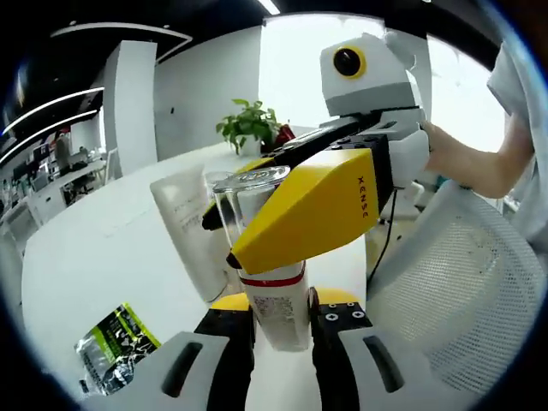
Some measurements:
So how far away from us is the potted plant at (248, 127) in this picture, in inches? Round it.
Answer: approximately 36 in
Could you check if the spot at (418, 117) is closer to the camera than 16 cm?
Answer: yes
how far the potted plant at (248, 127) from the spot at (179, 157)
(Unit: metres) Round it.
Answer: approximately 0.53 m
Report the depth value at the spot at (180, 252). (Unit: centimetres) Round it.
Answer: approximately 15 cm
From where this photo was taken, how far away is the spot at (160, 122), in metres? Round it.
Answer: approximately 2.73 m
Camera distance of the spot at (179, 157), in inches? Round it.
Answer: approximately 41 in
